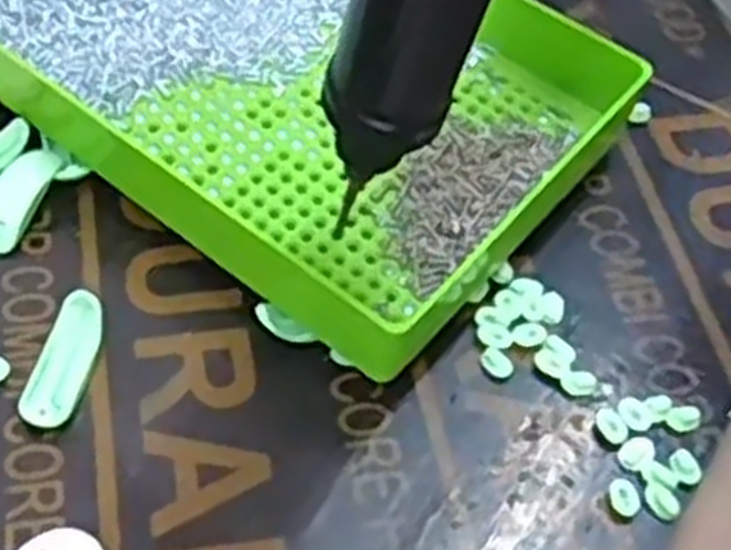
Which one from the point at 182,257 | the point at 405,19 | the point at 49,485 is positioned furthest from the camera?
the point at 182,257

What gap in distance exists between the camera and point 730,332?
385 millimetres

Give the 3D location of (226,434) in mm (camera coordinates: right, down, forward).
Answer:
(-42, 47, 344)

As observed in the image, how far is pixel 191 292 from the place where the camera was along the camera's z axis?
1.218 feet

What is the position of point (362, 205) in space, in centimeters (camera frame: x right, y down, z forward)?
(-0.1, -2.3, 38.3)

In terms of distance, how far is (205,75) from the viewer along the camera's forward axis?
40.8 centimetres

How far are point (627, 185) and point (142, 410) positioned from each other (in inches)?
7.46

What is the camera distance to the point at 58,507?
0.324 meters

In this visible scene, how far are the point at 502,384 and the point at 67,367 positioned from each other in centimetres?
13.3

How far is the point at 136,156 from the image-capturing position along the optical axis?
0.356 meters

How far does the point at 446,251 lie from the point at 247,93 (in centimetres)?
9.6

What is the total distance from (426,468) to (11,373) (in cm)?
12.8

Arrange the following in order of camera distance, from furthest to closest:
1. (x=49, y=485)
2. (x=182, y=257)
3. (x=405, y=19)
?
(x=182, y=257) > (x=49, y=485) > (x=405, y=19)

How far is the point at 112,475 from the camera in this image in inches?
13.06

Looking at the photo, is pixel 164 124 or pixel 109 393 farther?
pixel 164 124

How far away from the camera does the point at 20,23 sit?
1.339 feet

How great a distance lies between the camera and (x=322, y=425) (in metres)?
0.349

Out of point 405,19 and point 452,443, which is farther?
point 452,443

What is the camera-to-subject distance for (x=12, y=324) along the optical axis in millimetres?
358

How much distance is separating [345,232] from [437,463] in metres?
0.080

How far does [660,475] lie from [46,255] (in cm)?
20.4

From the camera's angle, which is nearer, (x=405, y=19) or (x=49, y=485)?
(x=405, y=19)

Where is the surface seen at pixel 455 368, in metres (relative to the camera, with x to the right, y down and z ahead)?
(0.028, 0.029, 0.365)
